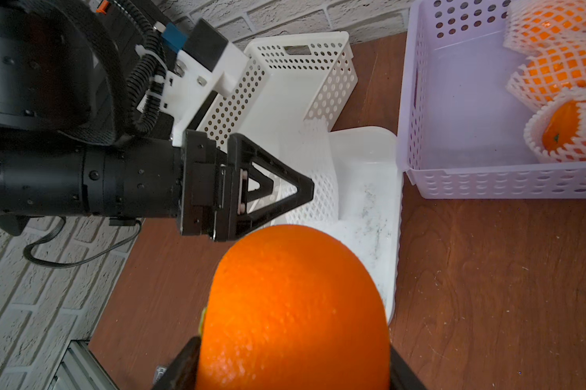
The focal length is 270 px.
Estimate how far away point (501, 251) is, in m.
0.27
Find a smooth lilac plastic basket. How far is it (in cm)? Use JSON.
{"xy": [464, 156], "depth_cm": 31.9}
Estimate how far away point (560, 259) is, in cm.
24.5
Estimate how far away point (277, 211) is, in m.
0.20
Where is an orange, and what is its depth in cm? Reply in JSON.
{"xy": [294, 376], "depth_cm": 6.4}
